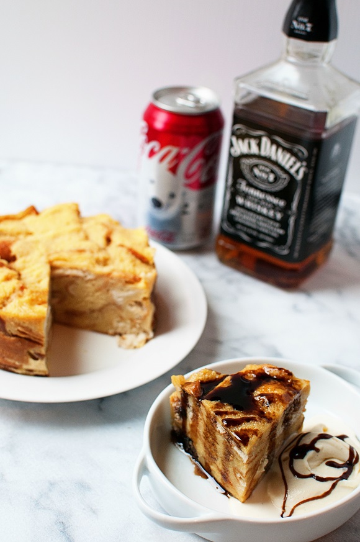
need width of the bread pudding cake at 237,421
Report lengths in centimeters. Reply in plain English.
Edge to edge, the bread pudding cake at 237,421 spans 8.2 cm.

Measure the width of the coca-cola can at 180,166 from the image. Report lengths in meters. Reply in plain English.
For the coca-cola can at 180,166, the width is 0.061 m.

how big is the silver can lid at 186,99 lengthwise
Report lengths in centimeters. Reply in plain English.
The object referred to as the silver can lid at 186,99 is roughly 5.1 cm long.

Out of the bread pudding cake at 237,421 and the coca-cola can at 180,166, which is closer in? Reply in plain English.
Between the bread pudding cake at 237,421 and the coca-cola can at 180,166, the lens is nearest to the bread pudding cake.

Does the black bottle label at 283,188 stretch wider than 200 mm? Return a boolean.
false

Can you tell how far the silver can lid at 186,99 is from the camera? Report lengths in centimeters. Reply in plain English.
The silver can lid at 186,99 appears at a camera distance of 73.3 cm.

